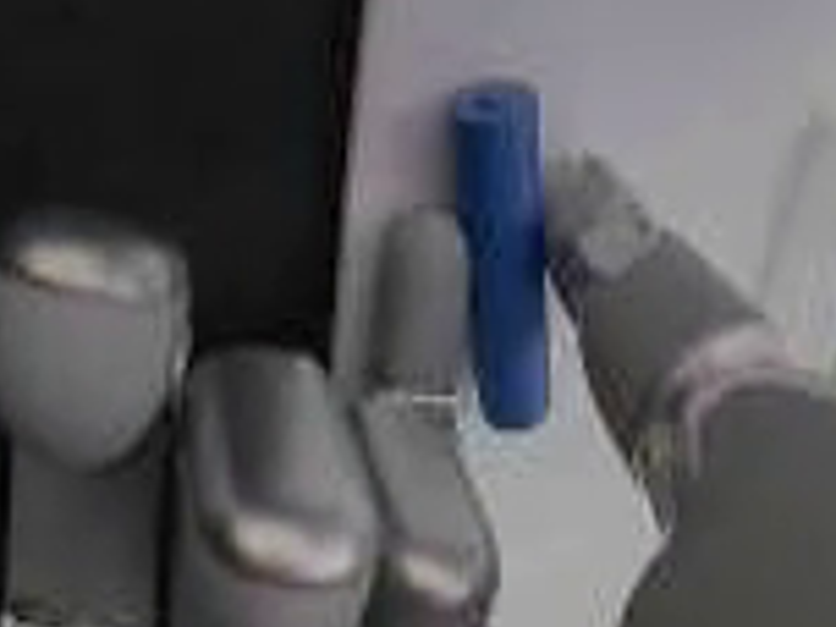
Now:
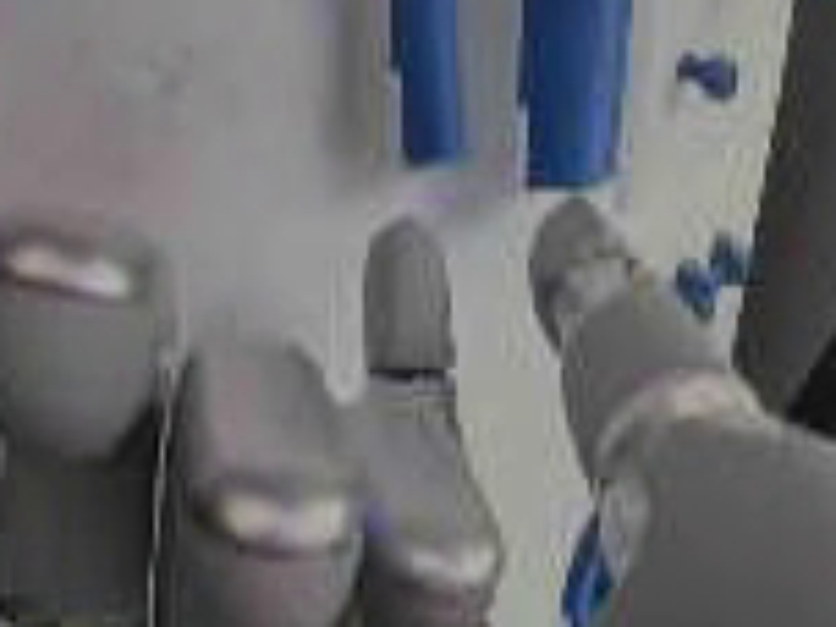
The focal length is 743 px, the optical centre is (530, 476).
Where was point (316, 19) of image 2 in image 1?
[762, 240]
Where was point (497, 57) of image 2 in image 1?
out of view
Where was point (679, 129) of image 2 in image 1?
out of view
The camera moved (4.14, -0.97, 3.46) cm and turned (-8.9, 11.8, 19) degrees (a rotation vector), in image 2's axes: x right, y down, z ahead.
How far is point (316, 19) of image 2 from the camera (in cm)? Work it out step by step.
Same point in image 1: (762, 240)
Lens distortion: too large to triangulate
Depth: about 13.2 cm
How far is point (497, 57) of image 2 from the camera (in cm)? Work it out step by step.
Same point in image 1: out of view, so can't triangulate
Depth: about 17.6 cm
